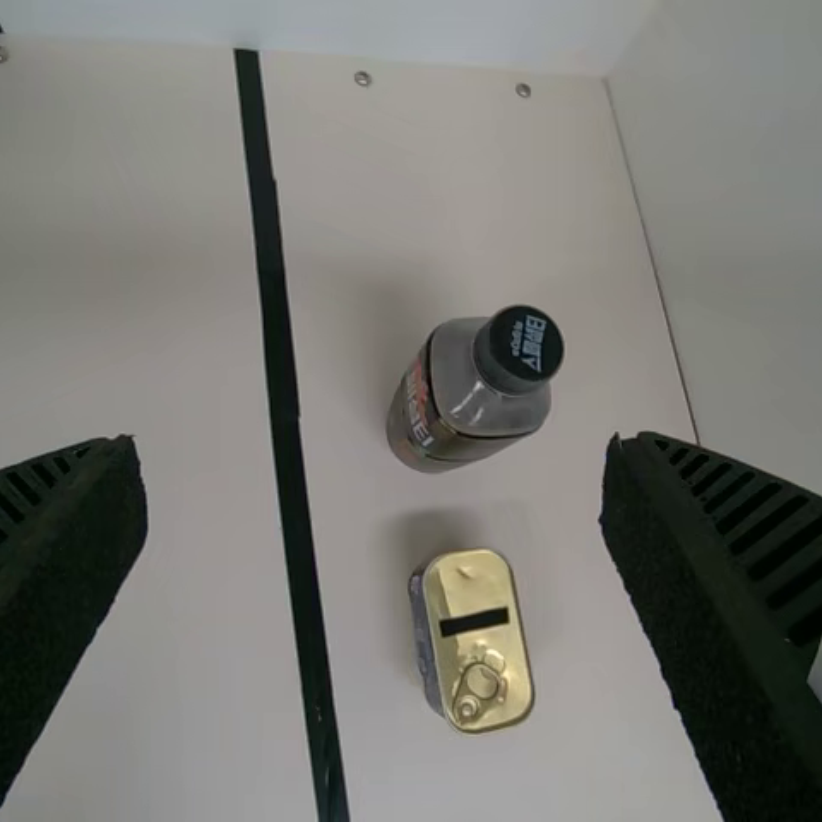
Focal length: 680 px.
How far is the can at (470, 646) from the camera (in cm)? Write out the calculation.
Physical span: about 9.8 cm
Edge pixels: (453, 554), (486, 731)
Apparent span = sqrt((486 - 453)^2 + (731 - 554)^2) = 180 px
Depth = focal length * physical span / apparent span = 680 * 9.8 / 180 = 37.0 cm
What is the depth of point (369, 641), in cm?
41.5
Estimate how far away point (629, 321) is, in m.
0.537
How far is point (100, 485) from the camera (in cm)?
10.0
